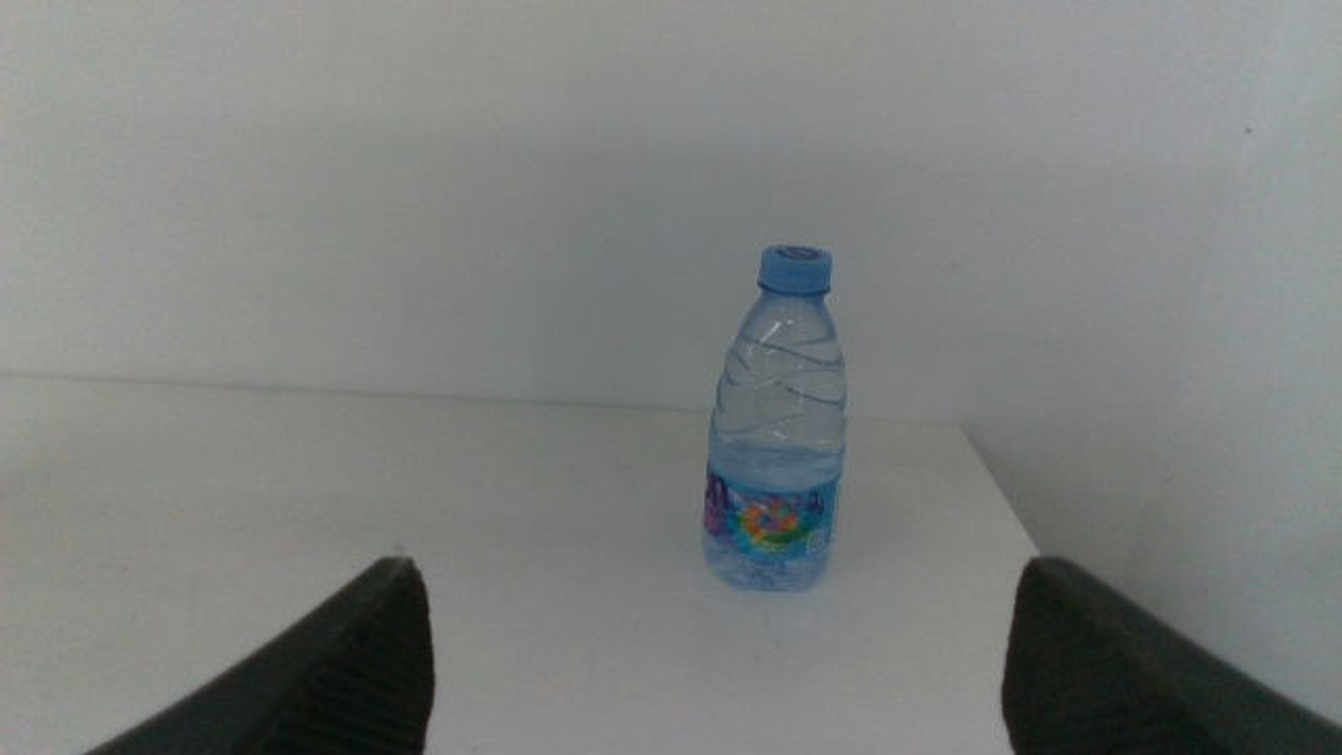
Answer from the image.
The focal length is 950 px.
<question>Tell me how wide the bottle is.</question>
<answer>About 2.4 inches.</answer>
